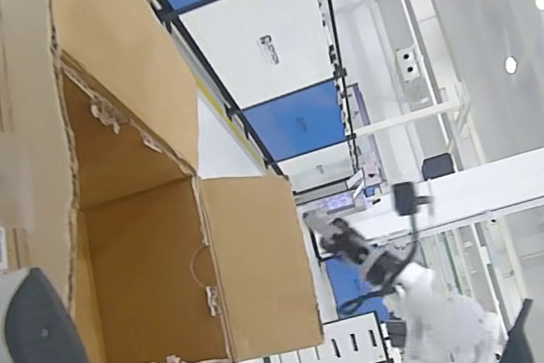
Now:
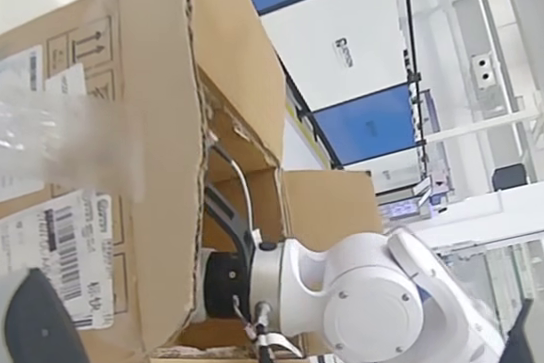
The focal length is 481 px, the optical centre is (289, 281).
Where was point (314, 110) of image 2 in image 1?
[243, 107]
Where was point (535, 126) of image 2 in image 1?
[458, 116]
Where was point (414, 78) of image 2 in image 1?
[340, 73]
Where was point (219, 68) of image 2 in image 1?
[121, 82]
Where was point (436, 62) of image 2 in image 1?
[362, 56]
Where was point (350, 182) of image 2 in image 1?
[268, 186]
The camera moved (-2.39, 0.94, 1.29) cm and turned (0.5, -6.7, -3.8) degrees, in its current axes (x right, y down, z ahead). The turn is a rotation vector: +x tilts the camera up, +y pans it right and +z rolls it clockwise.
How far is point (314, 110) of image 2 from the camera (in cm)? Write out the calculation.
Same point in image 1: (243, 107)
Lens distortion: small
Without the rotation = (243, 107) rotated by (-0.5, 6.7, 3.8) degrees = (311, 111)
Shift in x = 311 - 314 = -3 px, too small to triangulate
Depth ~ 403.7 cm
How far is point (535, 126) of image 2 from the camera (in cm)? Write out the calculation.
Same point in image 1: (458, 116)
Lens distortion: small
Without the rotation = (458, 116) rotated by (-0.5, 6.7, 3.8) degrees = (535, 126)
Shift in x = 535 - 535 = 0 px, too small to triangulate
Depth ~ 587.7 cm
